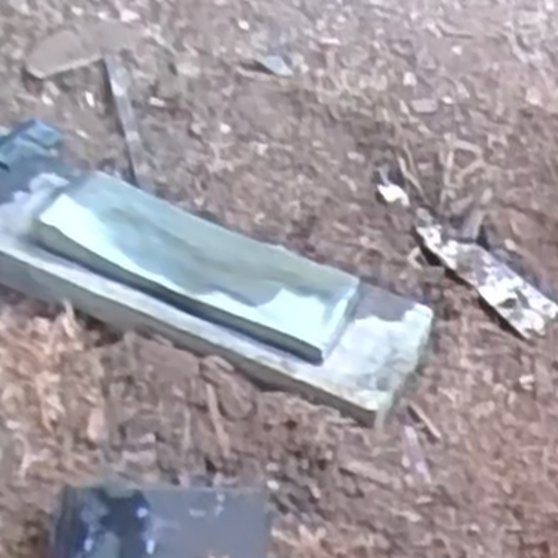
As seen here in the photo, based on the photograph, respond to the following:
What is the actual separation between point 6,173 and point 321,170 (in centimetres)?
19.9

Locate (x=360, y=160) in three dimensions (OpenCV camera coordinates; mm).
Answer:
(54, -79, 774)

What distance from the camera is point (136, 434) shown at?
614 millimetres

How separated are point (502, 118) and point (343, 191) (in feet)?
0.435

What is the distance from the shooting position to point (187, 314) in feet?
2.103

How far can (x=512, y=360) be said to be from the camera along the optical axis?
650mm

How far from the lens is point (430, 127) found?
0.785 m

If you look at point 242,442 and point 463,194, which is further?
point 463,194

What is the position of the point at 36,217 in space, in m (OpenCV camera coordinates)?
(-0.136, -0.035, 0.678)

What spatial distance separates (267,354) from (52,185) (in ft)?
0.569

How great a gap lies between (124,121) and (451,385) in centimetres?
29.0

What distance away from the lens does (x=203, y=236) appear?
0.663m

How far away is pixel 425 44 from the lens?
85.9cm

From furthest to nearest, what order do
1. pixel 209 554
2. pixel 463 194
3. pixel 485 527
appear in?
pixel 463 194
pixel 485 527
pixel 209 554

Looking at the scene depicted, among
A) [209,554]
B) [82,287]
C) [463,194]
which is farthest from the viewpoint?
[463,194]

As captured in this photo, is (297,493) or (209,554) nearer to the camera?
(209,554)

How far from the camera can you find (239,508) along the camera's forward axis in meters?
0.545

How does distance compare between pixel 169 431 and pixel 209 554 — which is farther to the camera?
pixel 169 431

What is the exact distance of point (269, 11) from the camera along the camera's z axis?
2.915 feet

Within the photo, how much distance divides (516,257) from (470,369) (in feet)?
0.299

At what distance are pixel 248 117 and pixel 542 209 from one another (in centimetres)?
20.7

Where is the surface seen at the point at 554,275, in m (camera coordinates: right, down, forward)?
(0.167, -0.002, 0.700)

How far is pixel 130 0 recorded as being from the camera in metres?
0.897
